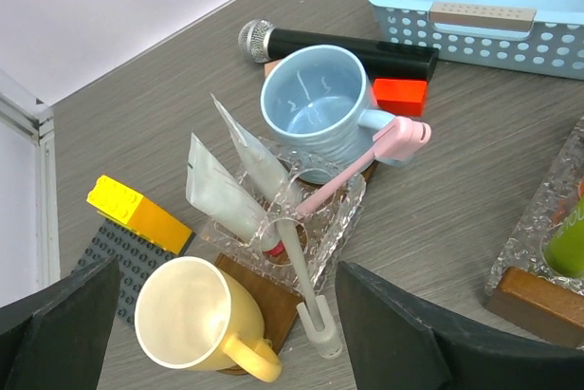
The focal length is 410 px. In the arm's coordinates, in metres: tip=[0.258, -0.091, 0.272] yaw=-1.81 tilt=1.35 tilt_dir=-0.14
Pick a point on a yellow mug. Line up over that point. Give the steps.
Yellow mug: at (198, 314)
Going straight down, the gripper lands at: (341, 356)
Error right in the image ~ -0.116 m
Error up in the image ~ 0.036 m
Image right, in the arm's axes = (cos(yaw), sin(yaw)) = (cos(-1.81), sin(-1.81)) = (-0.237, -0.972)
Image up, in the arm's axes = (-sin(yaw), cos(yaw)) = (0.972, -0.237)
Move = error right * image right + error up * image up = -0.116 * (-0.237, -0.972) + 0.036 * (0.972, -0.237) = (0.062, 0.104) m
Goal = tip + move = (0.258, -0.091) + (0.062, 0.104) = (0.320, 0.013) m
Length of the move = sqrt(0.062**2 + 0.104**2) = 0.121 m
Lined up to begin with (within 0.02 m)? 0.121 >= 0.02, so no
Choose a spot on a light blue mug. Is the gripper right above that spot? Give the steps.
Light blue mug: at (346, 118)
Going straight down, the gripper lands at: (341, 356)
Error right in the image ~ 0.041 m
Error up in the image ~ 0.160 m
Image right, in the arm's axes = (cos(yaw), sin(yaw)) = (cos(-1.81), sin(-1.81)) = (-0.237, -0.972)
Image up, in the arm's axes = (-sin(yaw), cos(yaw)) = (0.972, -0.237)
Move = error right * image right + error up * image up = 0.041 * (-0.237, -0.972) + 0.160 * (0.972, -0.237) = (0.146, -0.078) m
Goal = tip + move = (0.258, -0.091) + (0.146, -0.078) = (0.404, -0.169) m
Length of the move = sqrt(0.146**2 + (-0.078)**2) = 0.166 m
Lined up (within 0.02 m)? 0.166 >= 0.02, so no
